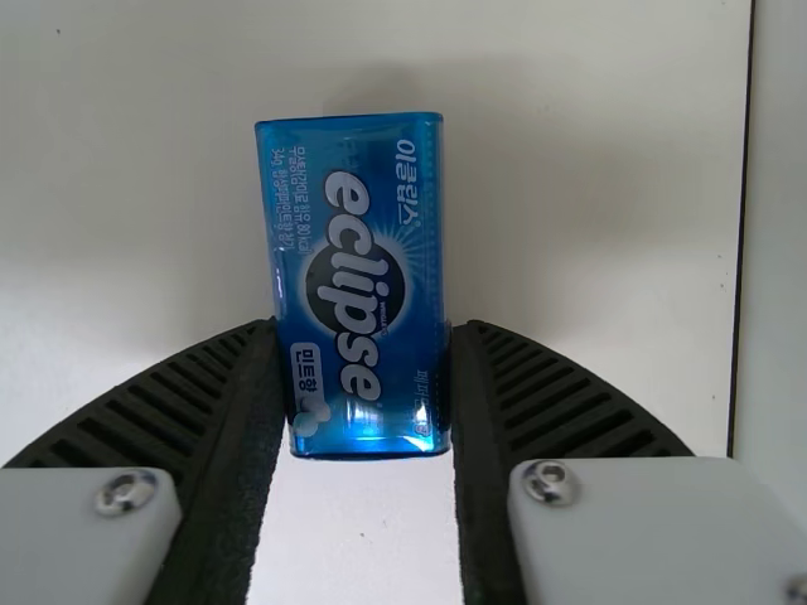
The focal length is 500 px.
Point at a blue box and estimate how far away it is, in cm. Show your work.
Location: (351, 182)
Opposite edges: (348, 116), (366, 457)
Apparent span = sqrt((366 - 348)**2 + (457 - 116)**2) = 341 px
Real span ~ 7.1 cm
Distance from the camera = focal length * real span / apparent span = 500 * 7.1 / 341 = 10.4 cm
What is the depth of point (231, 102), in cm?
12.6
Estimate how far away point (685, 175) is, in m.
0.137
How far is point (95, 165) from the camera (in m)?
0.126
